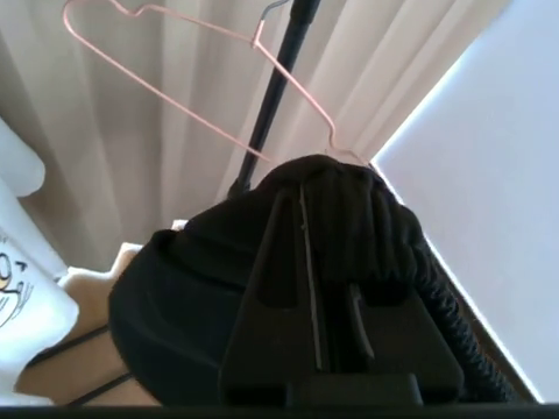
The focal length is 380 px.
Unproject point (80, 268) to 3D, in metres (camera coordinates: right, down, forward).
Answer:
(-0.622, 0.184, 1.204)

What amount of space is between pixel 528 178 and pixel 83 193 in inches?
49.52

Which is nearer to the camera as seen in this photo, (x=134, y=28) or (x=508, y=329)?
(x=134, y=28)

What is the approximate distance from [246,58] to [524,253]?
1111 millimetres

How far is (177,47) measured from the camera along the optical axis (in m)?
0.68

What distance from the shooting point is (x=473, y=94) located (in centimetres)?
124.6

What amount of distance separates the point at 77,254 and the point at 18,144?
1.995 feet

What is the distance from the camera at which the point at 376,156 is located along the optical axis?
5.599ft

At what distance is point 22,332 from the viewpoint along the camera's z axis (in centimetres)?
67.1

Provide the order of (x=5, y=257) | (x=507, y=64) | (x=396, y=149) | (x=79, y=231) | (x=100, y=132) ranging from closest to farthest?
(x=5, y=257)
(x=100, y=132)
(x=79, y=231)
(x=507, y=64)
(x=396, y=149)

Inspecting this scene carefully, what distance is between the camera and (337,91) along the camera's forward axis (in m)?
1.06

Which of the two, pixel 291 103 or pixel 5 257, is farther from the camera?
pixel 291 103

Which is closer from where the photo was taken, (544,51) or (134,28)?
(134,28)

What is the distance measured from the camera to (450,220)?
1482 millimetres

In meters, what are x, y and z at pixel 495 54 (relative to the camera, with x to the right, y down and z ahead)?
(0.659, -0.475, 1.147)

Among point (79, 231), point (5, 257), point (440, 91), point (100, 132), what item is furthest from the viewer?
point (440, 91)

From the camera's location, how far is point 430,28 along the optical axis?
39.82 inches

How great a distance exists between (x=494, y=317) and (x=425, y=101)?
86.4 cm

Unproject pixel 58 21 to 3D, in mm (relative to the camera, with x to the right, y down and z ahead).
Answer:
(-304, -259, 529)

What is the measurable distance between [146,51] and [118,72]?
0.07 meters

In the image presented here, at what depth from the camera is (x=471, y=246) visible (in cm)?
144.0

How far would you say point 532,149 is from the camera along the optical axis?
44.90 inches

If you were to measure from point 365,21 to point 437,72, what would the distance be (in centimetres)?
53.4
